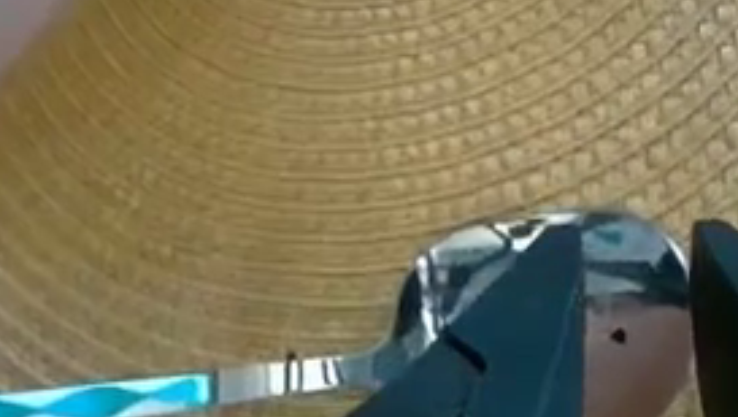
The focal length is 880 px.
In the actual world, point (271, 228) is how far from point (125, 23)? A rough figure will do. around 6 cm
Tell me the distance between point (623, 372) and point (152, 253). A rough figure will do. around 9 cm
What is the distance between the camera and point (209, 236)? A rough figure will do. around 16 cm
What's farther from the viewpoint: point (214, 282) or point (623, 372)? point (214, 282)
